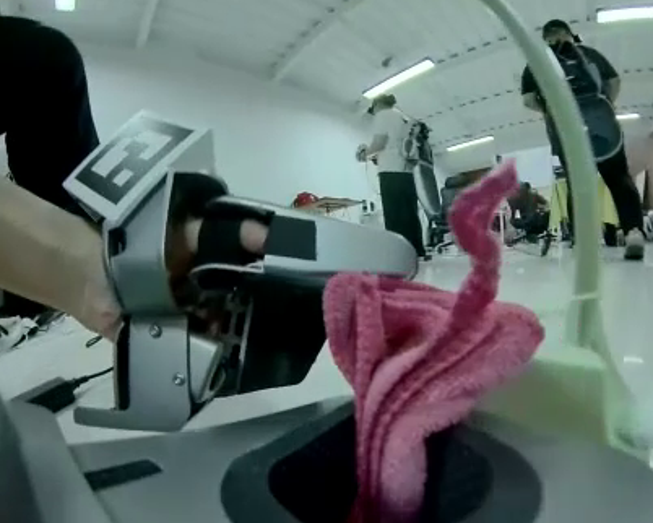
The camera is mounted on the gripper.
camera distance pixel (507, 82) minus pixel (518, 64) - 0.48 meters.
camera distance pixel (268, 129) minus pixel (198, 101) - 0.57 meters.
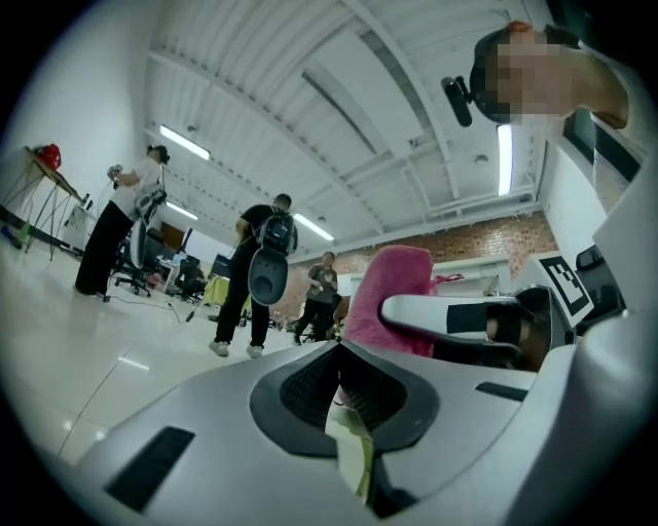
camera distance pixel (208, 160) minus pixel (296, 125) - 0.51 meters.
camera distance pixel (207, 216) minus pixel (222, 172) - 1.97 meters.
